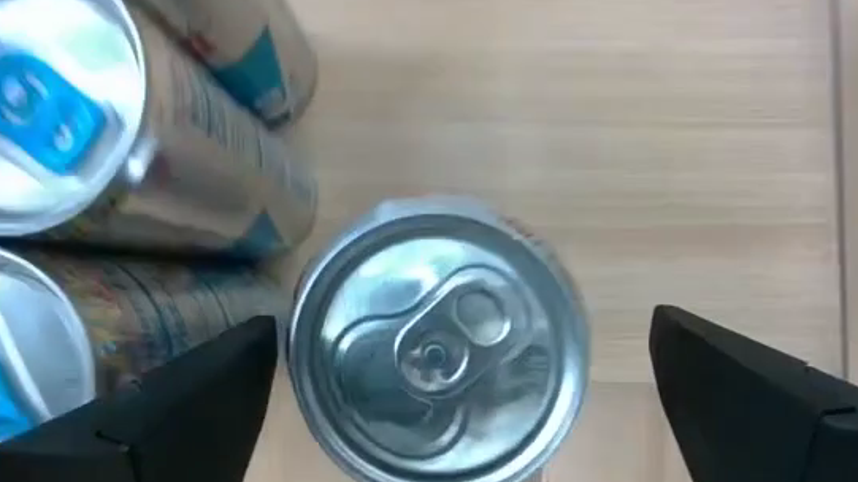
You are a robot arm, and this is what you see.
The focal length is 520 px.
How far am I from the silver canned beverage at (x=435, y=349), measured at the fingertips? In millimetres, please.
13 millimetres
